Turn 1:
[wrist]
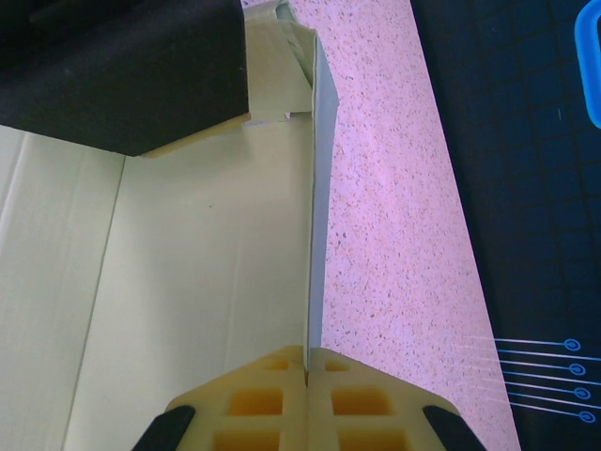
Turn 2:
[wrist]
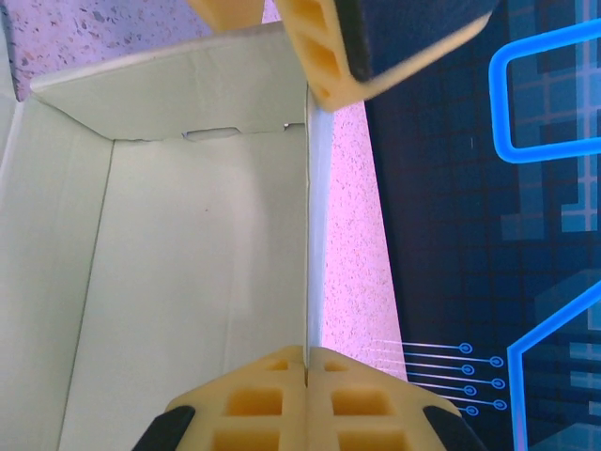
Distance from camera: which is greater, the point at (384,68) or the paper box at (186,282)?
paper box at (186,282)

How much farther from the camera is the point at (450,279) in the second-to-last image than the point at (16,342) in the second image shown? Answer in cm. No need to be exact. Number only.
30

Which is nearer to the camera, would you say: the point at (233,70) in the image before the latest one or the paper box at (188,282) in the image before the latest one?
point at (233,70) in the image before the latest one

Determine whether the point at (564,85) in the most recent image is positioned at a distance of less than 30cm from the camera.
no

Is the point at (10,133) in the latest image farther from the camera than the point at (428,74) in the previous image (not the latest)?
no

